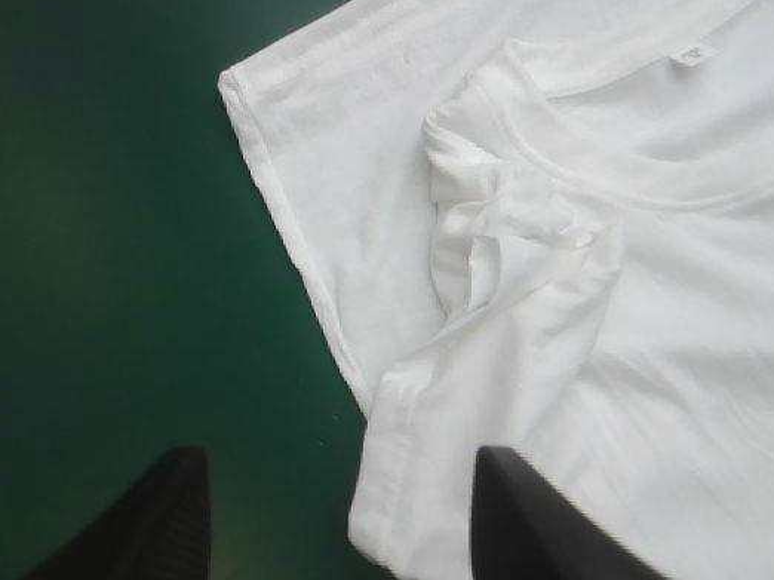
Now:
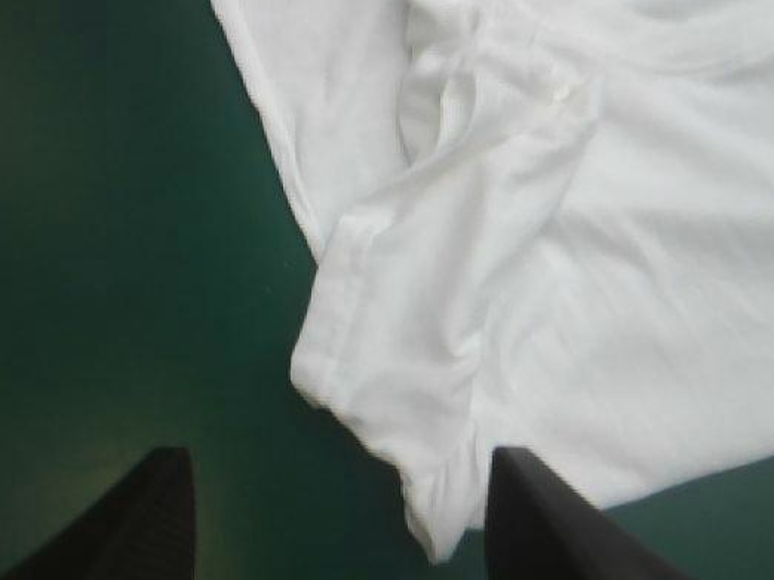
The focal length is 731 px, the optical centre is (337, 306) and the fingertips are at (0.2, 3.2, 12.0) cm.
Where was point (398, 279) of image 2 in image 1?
[443, 434]
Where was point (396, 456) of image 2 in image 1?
out of view
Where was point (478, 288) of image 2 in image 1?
[521, 439]
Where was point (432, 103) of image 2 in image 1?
[461, 258]
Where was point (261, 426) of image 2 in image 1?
out of view
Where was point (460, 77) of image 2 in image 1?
[485, 239]
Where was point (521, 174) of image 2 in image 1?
[551, 328]
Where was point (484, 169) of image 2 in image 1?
[515, 324]
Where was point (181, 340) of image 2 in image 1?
[243, 499]
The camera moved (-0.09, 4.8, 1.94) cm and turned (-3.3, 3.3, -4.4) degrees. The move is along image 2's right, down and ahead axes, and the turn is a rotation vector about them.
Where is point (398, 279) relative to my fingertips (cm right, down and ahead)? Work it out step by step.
In image 1: (443, 434)
Lens distortion: small
With the camera's turn undone = (443, 434) rotated by (3.3, -3.3, 4.4) degrees = (391, 396)
Parallax in y = 396 - 279 = 117 px
Pixels from centre = 396 - 306 = 90 px
Depth = (focal length · move down - pixels from centre · move ahead) / parallax = (731 · 4.8 - 90 · 1.94) / 117 = (3508.8 - 174.6) / 117 = 3334.2 / 117 = 28.5 cm
Right of the camera = (x - centre x) · depth / focal length = (398 - 337) · 28.5 / 731 = 2.4 cm
Down from the camera = (y - centre y) · depth / focal length = (279 - 306) · 28.5 / 731 = -1.1 cm
Offset = (right, down, depth) - fingertips = (2.4, -1.1, 28.5) - (0.2, 3.2, 12.0) = (2.2, -4.3, 16.5) cm
Between the fingers? no
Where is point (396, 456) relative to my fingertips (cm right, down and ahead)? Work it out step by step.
In image 1: out of view, so can't triangulate
Depth by eye ≈ 27.5 cm
Right of the camera = (x - centre x) · depth / focal length = (396 - 337) · 27.5 / 731 = 2.2 cm
Down from the camera = (y - centre y) · depth / focal length = (456 - 306) · 27.5 / 731 = 5.6 cm
Offset = (right, down, depth) - fingertips = (2.2, 5.6, 27.5) - (0.2, 3.2, 12.0) = (2.0, 2.4, 15.5) cm
Between the fingers? no
